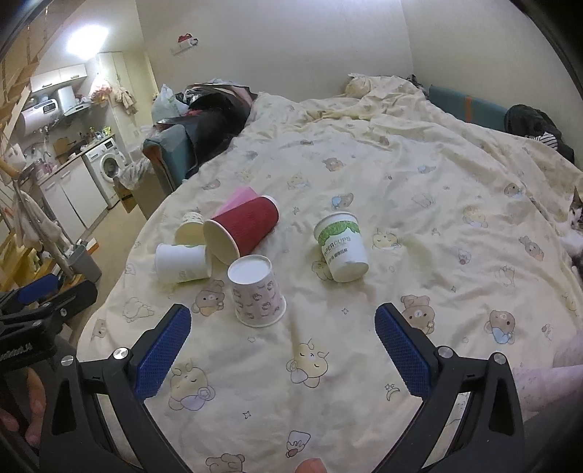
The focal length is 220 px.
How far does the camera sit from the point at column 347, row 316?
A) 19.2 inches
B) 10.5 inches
B
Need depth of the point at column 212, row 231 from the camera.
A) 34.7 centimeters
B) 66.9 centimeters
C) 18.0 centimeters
A
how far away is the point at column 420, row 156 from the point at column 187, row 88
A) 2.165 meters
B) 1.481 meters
B
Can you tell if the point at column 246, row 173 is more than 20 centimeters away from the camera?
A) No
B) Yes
B
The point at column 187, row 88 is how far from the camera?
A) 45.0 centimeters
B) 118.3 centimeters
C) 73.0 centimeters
B
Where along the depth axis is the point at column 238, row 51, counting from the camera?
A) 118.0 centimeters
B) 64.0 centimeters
A
